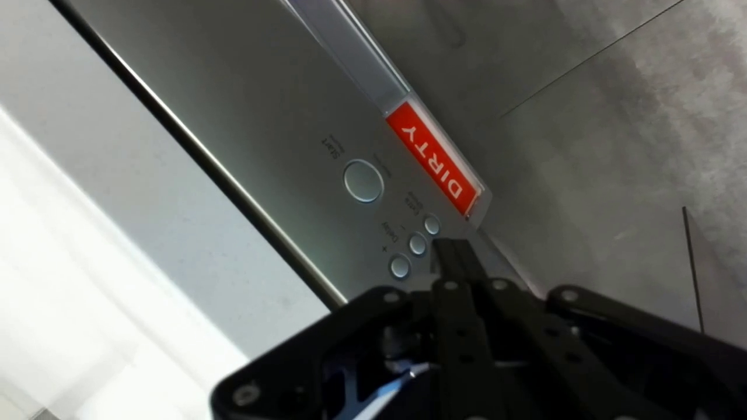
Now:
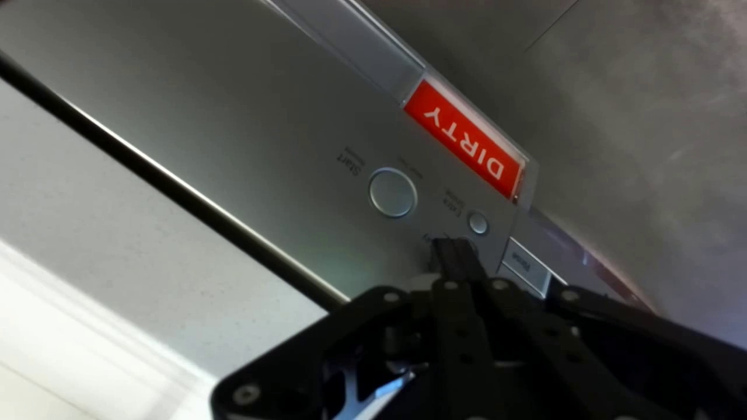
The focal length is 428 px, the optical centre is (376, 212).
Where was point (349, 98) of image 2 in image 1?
[341, 97]
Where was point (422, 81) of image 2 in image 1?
[405, 102]
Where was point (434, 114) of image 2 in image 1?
[410, 131]
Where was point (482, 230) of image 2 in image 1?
[434, 231]
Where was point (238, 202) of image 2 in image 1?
[230, 156]
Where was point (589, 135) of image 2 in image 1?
[546, 204]
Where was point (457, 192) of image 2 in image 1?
[418, 195]
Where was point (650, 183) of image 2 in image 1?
[595, 258]
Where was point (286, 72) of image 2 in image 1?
[291, 63]
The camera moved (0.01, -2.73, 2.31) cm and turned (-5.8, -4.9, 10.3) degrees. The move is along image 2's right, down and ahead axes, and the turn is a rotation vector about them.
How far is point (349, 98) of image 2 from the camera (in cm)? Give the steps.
Same point in image 1: (341, 97)
Lens distortion: small
With the camera's turn undone = (341, 97) rotated by (5.8, 4.9, -10.3) degrees = (353, 55)
Shift in y = 55 - 98 = -43 px
Pixels from centre = 55 - 212 = -157 px
Depth = (focal length * move down - pixels from centre * move ahead) / shift = (428 * (-2.73) - (-157) * 2.31) / (-43) = (-1168.44 - (-362.67)) / (-43) = -805.77 / (-43) = 18.7 cm
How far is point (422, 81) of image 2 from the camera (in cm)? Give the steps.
Same point in image 1: (405, 102)
Lens distortion: small
With the camera's turn undone = (405, 102) rotated by (5.8, 4.9, -10.3) degrees = (418, 47)
Shift in y = 47 - 81 = -34 px
Pixels from centre = 47 - 212 = -165 px
Depth = (focal length * move down - pixels from centre * move ahead) / shift = (428 * (-2.73) - (-165) * 2.31) / (-34) = (-1168.44 - (-381.15)) / (-34) = -787.29 / (-34) = 23.2 cm
